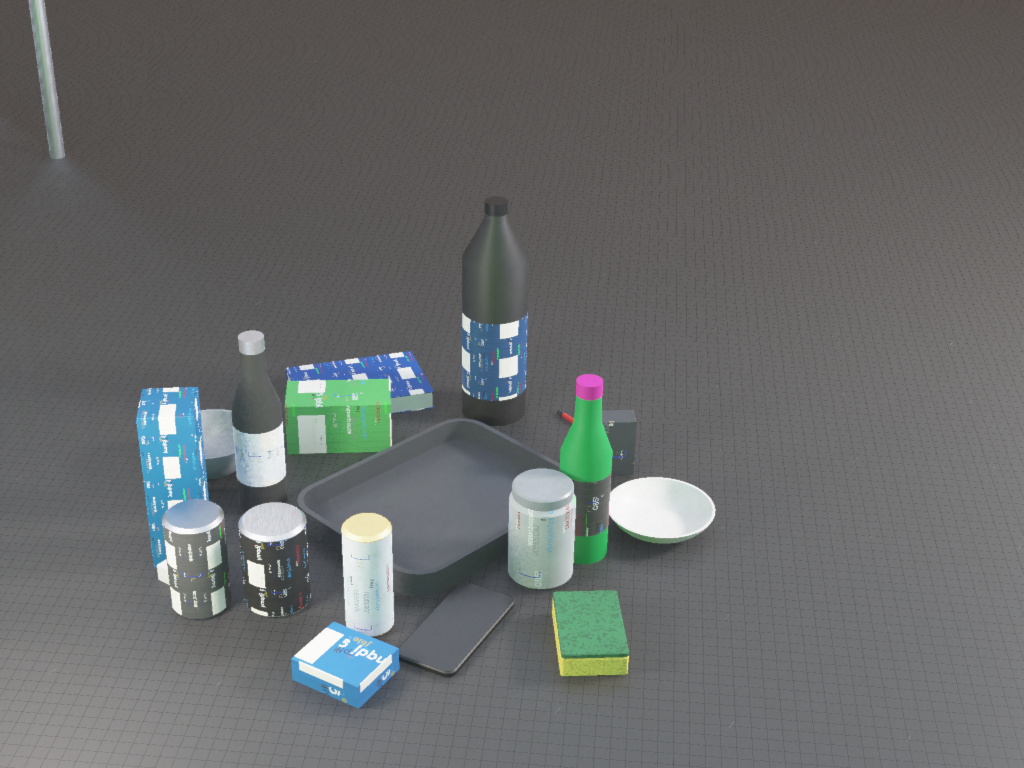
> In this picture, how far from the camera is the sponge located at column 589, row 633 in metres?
1.62 meters
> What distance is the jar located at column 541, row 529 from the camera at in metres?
1.69 meters
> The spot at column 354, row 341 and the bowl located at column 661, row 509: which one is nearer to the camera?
the bowl located at column 661, row 509
